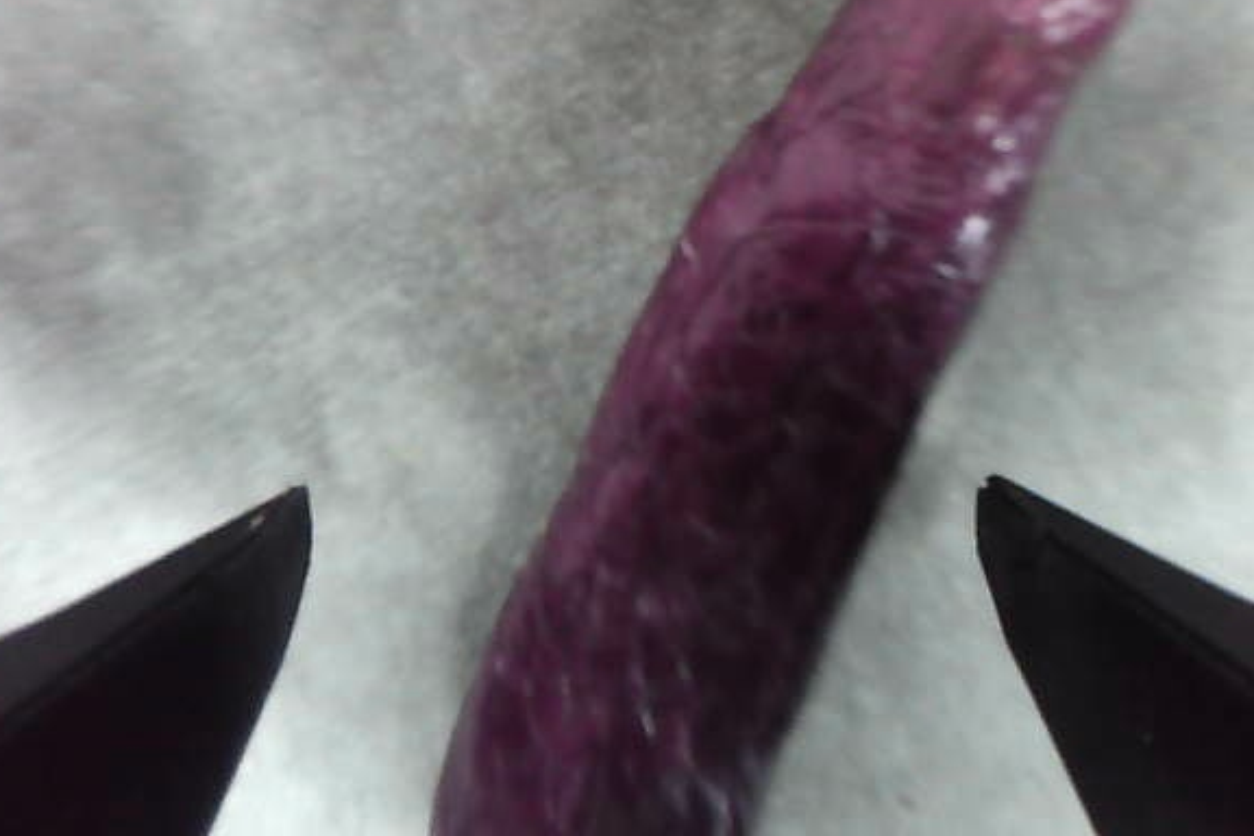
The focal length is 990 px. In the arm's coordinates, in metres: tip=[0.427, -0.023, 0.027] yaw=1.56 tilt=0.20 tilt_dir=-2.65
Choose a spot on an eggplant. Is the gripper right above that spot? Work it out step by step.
Eggplant: at (643, 678)
Spot straight below the gripper: (647, 514)
Gap right in the picture ~ 0.001 m
Gap up in the picture ~ -0.010 m
Picture right, in the arm's axes = (cos(yaw), sin(yaw)) = (cos(1.56), sin(1.56)) = (0.011, 1.000)
Picture up, in the arm's axes = (-sin(yaw), cos(yaw)) = (-1.000, 0.011)
Move = gap right * picture right + gap up * picture up = 0.001 * (0.011, 1.000) + (-0.010) * (-1.000, 0.011) = (0.010, 0.001) m
New position = tip + move = (0.427, -0.023) + (0.010, 0.001) = (0.437, -0.022) m
Length of the move = sqrt(0.010**2 + 0.001**2) = 0.010 m
Lined up (within 0.02 m)? 0.010 < 0.02, so yes
